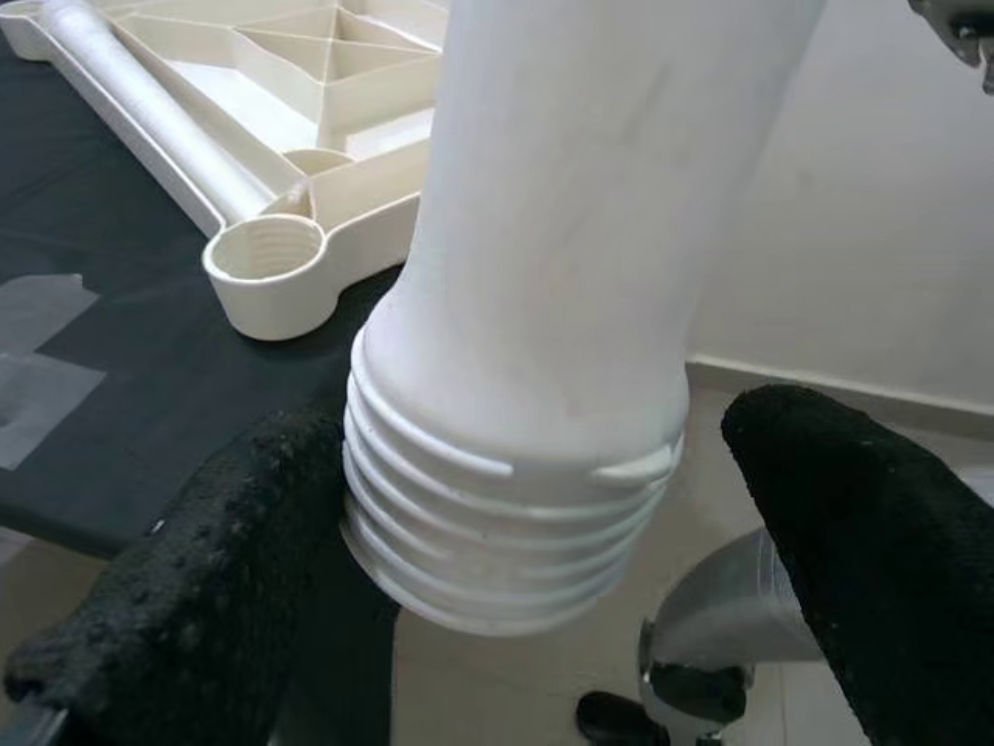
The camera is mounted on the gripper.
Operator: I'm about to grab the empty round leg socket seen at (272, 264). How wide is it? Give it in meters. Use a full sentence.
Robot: Width-wise, the empty round leg socket seen at (272, 264) comes in at 0.053 m.
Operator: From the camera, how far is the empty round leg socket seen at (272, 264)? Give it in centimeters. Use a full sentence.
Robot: The distance from the camera to the empty round leg socket seen at (272, 264) is 30.4 cm.
